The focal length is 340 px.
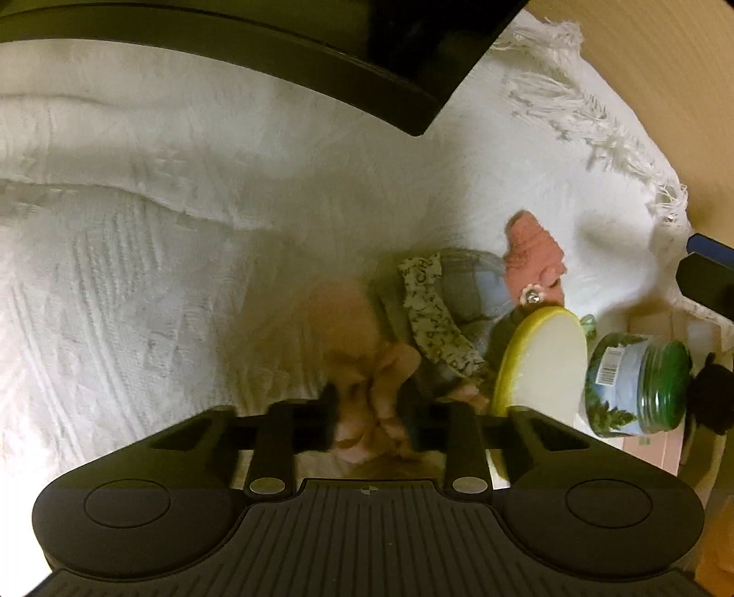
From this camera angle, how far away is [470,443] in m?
0.077

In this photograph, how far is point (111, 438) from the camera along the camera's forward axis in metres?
0.108

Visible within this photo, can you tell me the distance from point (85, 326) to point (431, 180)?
0.526 ft

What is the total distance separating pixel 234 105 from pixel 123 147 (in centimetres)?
4.8

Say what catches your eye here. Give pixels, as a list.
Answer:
- soft doll (413, 331)
- yellow-rimmed disc (542, 358)

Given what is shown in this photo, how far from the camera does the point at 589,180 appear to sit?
16.2cm

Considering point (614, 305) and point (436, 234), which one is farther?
point (614, 305)

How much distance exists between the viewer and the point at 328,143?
0.121m

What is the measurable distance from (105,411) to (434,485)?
0.136m

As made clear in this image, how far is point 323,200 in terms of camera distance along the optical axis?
0.413 feet

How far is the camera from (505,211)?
15.6cm

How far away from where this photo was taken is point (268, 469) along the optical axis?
0.066 m

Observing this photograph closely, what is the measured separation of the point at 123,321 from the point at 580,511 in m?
0.155

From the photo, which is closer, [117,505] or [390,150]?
[117,505]

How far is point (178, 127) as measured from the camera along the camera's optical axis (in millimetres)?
100

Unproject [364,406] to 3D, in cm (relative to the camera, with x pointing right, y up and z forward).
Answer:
(-0.3, -3.8, 12.5)

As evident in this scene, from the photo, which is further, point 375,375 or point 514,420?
point 375,375

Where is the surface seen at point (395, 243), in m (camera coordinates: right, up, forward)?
(0.010, 0.027, 0.144)
